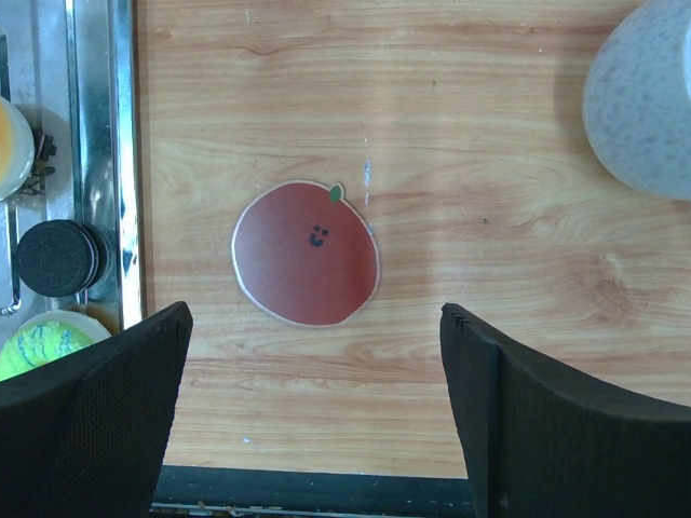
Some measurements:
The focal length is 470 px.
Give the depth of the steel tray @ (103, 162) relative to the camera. 27.2 cm.
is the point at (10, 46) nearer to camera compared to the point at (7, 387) Nope.
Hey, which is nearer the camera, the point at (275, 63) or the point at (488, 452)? The point at (488, 452).
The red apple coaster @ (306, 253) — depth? 27.0 cm.
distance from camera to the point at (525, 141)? 25.8 cm.
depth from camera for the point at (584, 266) 26.1 cm.
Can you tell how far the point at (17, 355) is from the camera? 25.1 cm.
